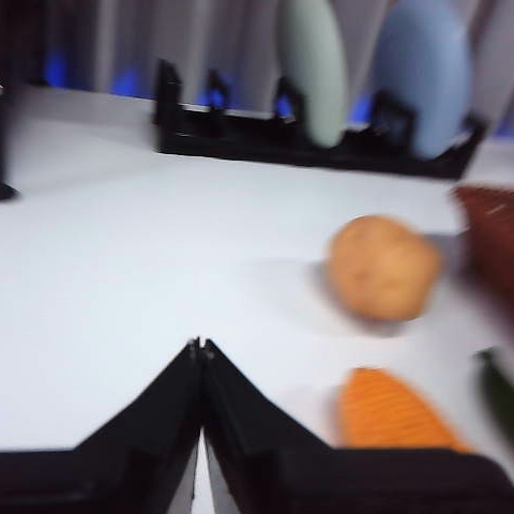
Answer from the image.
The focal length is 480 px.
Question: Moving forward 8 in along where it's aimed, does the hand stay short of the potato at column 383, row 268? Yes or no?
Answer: No

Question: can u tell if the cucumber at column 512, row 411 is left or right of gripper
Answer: Right

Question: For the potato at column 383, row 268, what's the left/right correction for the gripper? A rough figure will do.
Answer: 5 in right

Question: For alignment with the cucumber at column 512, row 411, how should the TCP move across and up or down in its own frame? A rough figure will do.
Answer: 7 in right, 4 in down

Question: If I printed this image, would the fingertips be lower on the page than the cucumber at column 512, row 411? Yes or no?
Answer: No

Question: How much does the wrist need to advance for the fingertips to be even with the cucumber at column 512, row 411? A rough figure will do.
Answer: 4 in

